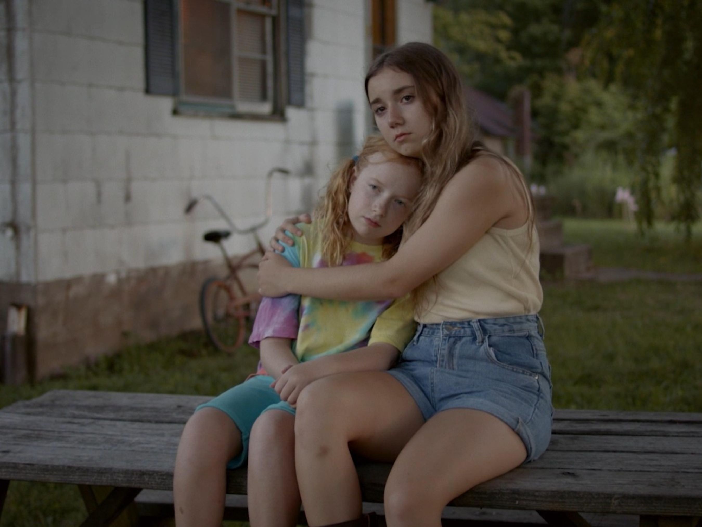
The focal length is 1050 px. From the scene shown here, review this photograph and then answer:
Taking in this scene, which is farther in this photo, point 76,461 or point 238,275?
point 238,275

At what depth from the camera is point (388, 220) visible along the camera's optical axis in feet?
8.68

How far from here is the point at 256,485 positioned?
230 cm

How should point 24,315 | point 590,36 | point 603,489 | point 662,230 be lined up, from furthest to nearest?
point 662,230 > point 590,36 > point 24,315 > point 603,489

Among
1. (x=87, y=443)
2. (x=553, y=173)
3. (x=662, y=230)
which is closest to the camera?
(x=87, y=443)

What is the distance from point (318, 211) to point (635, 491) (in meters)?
1.13

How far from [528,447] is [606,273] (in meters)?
8.97

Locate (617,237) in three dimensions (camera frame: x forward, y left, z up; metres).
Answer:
(15.40, -3.92, 0.39)

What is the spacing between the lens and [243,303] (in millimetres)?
7487

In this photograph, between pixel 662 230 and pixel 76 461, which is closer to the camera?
pixel 76 461

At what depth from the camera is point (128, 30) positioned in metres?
6.97

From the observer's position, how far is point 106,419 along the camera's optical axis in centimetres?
290

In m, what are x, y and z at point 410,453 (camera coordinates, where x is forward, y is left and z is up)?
(2.19, -0.12, -0.40)

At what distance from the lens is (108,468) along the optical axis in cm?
242

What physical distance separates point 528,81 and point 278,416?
29.6m

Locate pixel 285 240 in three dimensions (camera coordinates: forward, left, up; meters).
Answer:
(2.84, 0.18, 0.06)

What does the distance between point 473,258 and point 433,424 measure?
48cm

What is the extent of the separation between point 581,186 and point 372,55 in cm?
1062

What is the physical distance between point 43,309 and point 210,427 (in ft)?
13.4

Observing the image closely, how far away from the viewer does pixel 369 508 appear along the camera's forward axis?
3.52 metres

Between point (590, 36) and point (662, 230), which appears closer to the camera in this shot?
point (590, 36)

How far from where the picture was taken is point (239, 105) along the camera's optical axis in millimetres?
8179

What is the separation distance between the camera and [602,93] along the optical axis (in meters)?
27.9
